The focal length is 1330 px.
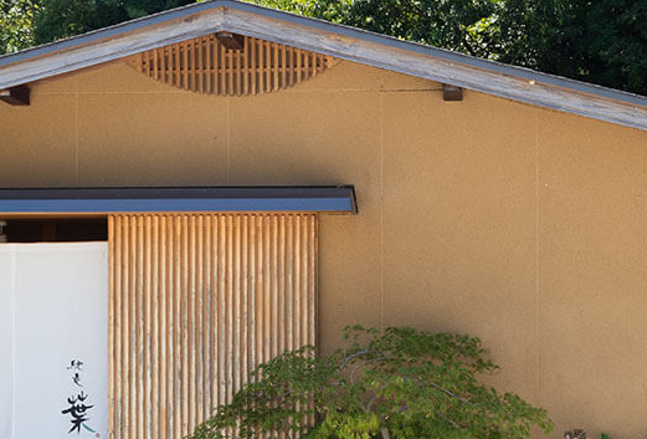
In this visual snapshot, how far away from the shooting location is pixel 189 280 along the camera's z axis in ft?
25.9

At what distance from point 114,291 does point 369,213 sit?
1.59 meters

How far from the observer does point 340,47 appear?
751 centimetres

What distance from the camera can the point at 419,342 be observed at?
287 inches

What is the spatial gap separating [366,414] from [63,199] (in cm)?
228

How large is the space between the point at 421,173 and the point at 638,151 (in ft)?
4.12

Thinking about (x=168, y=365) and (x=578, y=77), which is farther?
(x=578, y=77)

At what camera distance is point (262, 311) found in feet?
25.7

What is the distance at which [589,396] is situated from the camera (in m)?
7.75

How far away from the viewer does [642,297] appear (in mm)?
7776

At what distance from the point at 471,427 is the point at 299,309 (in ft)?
4.62

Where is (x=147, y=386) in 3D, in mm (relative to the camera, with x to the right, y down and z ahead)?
(-1053, 993, 7851)

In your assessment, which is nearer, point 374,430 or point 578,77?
point 374,430

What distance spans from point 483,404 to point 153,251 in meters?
2.21

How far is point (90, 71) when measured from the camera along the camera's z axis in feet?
26.5

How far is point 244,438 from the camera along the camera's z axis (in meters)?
7.47

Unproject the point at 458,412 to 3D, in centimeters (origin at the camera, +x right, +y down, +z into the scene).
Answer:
(70, 100, 691)

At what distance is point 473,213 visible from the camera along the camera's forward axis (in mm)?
7898

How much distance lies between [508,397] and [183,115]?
259 cm

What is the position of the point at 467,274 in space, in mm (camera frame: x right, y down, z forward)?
(845, 324, 7868)
